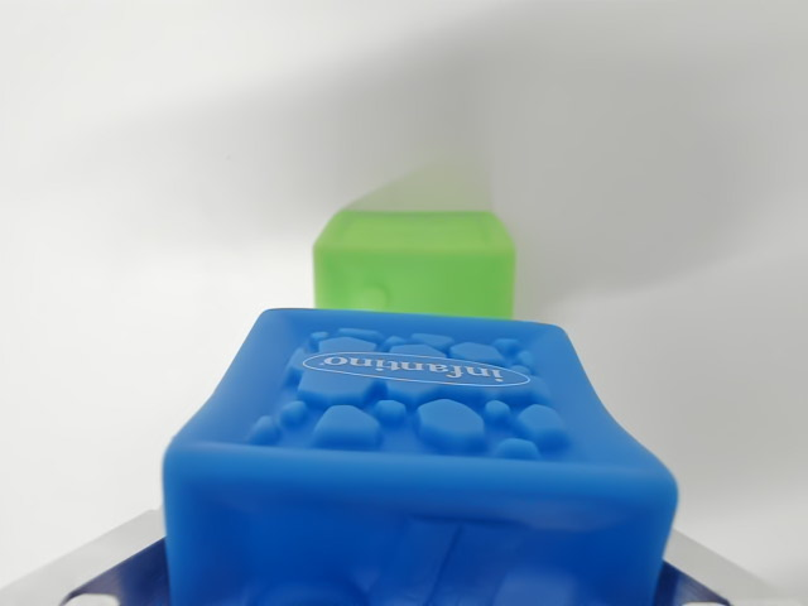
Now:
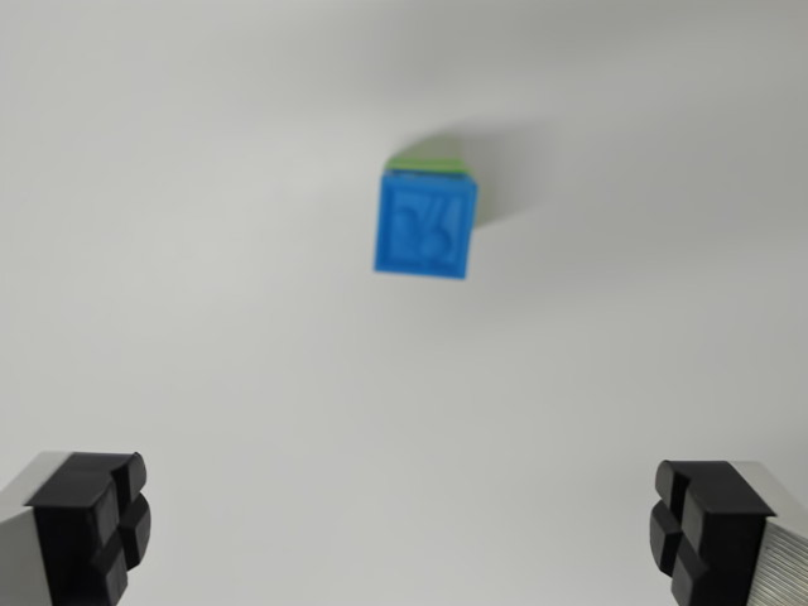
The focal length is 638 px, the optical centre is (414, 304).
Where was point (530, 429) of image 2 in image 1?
out of view
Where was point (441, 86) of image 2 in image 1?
[448, 56]
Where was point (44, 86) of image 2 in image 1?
out of view
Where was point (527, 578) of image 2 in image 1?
out of view
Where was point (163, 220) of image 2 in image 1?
out of view
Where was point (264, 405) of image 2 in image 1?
out of view
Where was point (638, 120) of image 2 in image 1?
out of view
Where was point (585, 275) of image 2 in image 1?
[734, 433]
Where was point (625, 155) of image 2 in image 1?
out of view
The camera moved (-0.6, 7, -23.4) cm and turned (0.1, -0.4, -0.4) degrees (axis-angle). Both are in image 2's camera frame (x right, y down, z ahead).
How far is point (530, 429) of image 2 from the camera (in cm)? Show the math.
Match in image 1: out of view, so can't triangulate
Depth ≈ 51.1 cm
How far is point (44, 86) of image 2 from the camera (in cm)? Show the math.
Match in image 1: out of view, so can't triangulate
Depth ≈ 44.2 cm
